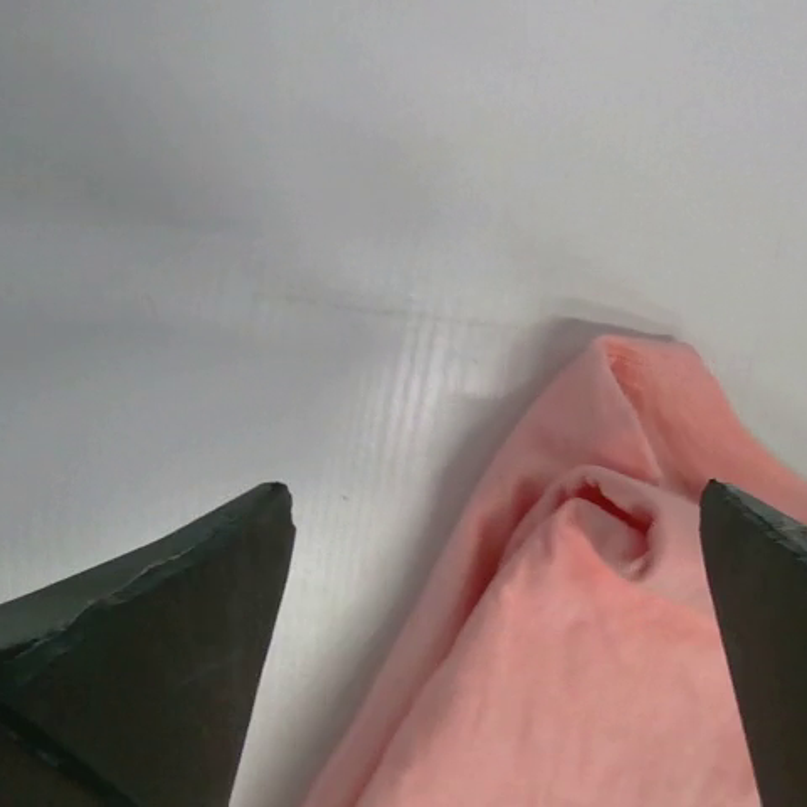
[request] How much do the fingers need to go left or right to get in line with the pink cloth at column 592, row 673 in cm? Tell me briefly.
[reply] 3.3 cm to the right, more or less.
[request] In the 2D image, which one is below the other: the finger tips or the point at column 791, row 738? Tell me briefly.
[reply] The point at column 791, row 738 appears below the finger tips in the 2D image.
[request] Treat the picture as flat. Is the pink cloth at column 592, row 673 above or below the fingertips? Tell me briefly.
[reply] In the picture, the pink cloth at column 592, row 673 is below the fingertips.
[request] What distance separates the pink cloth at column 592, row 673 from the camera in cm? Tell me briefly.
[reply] The depth is 27.7 cm.
